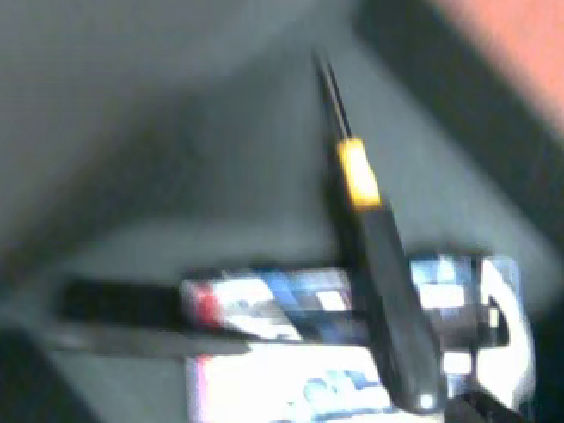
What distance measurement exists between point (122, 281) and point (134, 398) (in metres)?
0.05

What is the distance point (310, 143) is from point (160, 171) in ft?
0.22

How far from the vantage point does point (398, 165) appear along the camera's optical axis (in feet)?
0.80

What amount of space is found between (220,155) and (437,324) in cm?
11.1

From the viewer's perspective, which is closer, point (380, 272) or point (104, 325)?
point (380, 272)

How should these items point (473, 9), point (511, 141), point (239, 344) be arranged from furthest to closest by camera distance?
point (473, 9), point (239, 344), point (511, 141)

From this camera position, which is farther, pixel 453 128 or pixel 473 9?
pixel 473 9

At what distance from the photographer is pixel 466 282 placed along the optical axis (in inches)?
8.88

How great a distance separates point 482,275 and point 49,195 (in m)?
0.18

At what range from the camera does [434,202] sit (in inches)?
9.55

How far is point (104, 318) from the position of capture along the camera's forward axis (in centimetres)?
23.6

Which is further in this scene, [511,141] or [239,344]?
[239,344]

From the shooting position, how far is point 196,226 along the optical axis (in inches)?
9.44

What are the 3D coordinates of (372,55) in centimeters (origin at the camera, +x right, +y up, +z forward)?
(3.7, 6.6, 24.2)

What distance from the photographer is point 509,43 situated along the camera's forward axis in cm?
24.9

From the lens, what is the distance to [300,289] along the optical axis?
23.3 cm

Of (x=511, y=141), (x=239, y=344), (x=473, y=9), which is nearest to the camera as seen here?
(x=511, y=141)

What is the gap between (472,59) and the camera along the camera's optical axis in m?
0.18

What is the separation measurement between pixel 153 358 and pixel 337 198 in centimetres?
10.4

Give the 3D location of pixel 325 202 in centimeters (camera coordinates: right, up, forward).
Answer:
(1.8, 0.4, 24.2)

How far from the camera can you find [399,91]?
0.799 feet

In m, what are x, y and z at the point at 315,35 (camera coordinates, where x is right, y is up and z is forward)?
(0.013, 0.075, 0.242)

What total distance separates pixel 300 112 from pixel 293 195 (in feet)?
0.12
